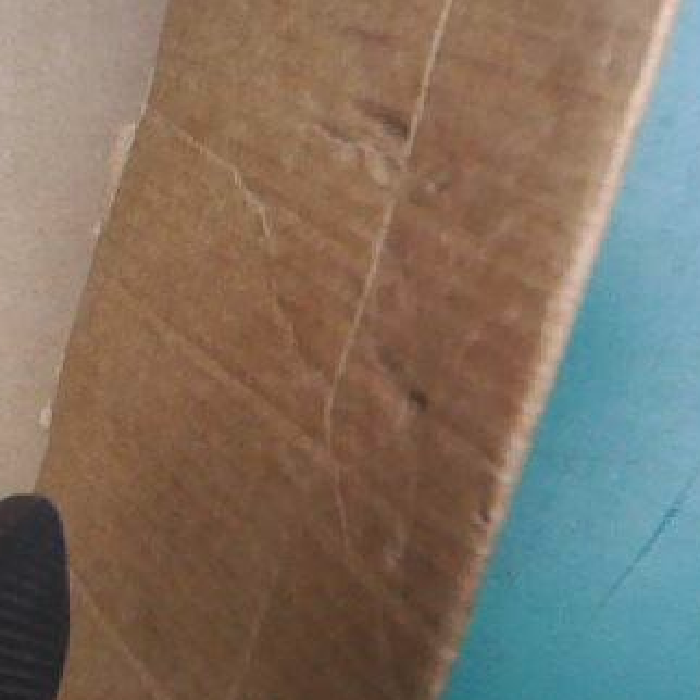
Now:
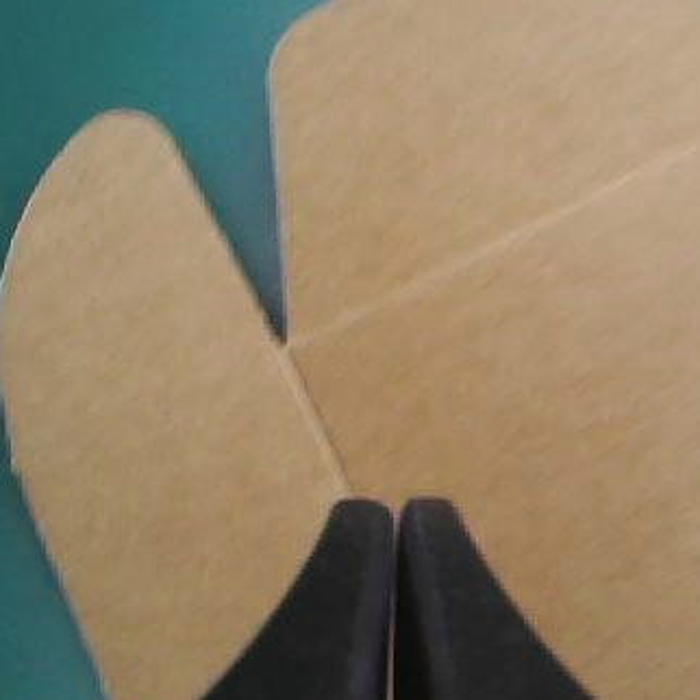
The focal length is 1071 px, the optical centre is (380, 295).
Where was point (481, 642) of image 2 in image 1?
on the gripper
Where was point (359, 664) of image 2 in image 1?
on the gripper
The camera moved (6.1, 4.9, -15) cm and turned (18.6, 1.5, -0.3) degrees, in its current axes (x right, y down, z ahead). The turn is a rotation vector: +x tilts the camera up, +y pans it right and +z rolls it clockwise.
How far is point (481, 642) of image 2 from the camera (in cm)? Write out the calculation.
Match in image 1: it moves with the camera, so can't triangulate
Estimated depth ~ 8.8 cm
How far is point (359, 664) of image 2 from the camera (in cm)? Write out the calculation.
Match in image 1: it moves with the camera, so can't triangulate
Estimated depth ~ 8.5 cm
